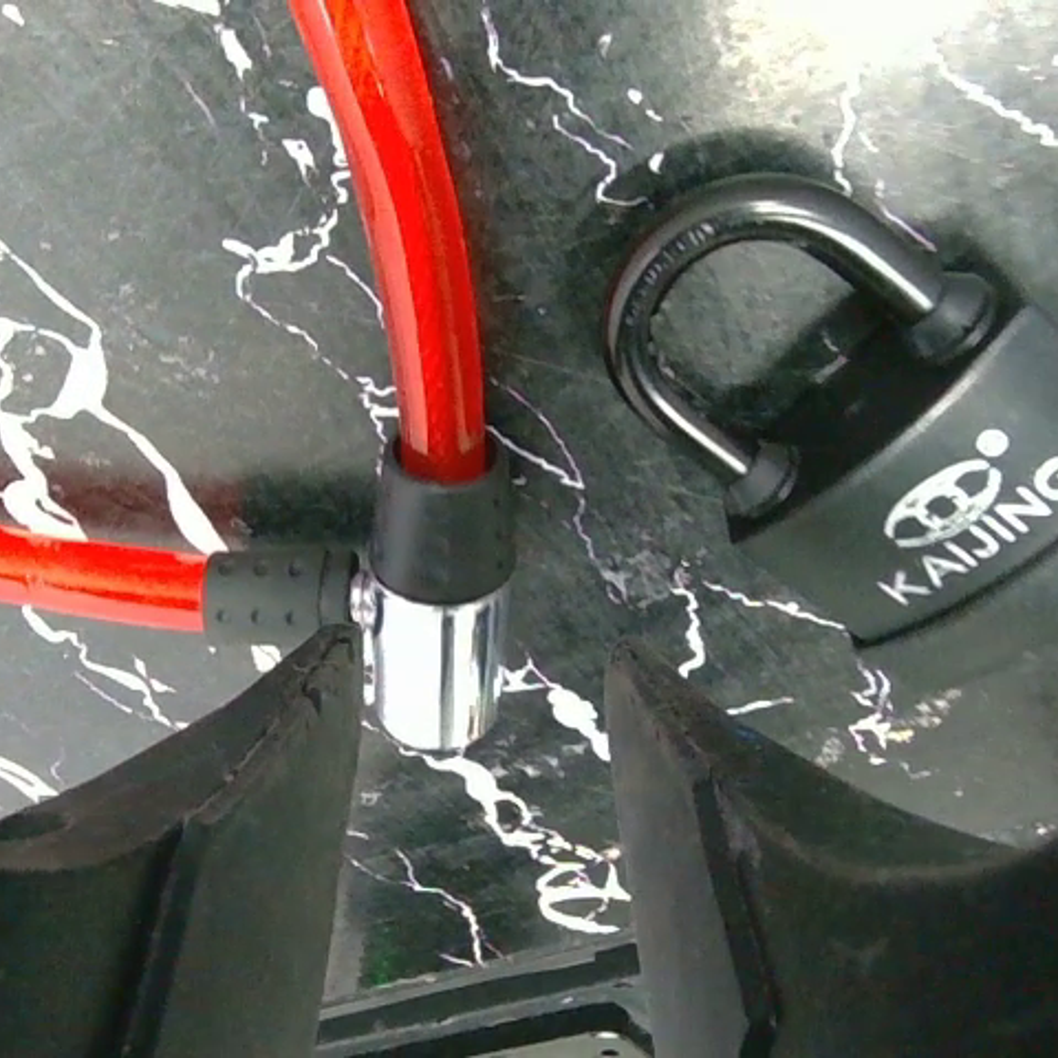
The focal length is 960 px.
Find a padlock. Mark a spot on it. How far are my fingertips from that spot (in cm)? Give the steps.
Where the fingertips would meet: pixel (478, 652), depth ~ 14.9 cm
Padlock: pixel (1001, 494), depth ~ 13.0 cm
Forward = object depth - fingertip depth = 13.0 - 14.9 = -1.9 cm
Right of the fingertips ~ 7.2 cm
Down from the fingertips ~ -2.4 cm
Straight-line distance = sqrt(forward**2 + right**2 + down**2) = sqrt((-1.9)**2 + 7.2**2 + (-2.4)**2) = 7.8 cm
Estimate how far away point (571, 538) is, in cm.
17.3
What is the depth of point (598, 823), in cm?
23.2
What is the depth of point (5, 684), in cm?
20.8
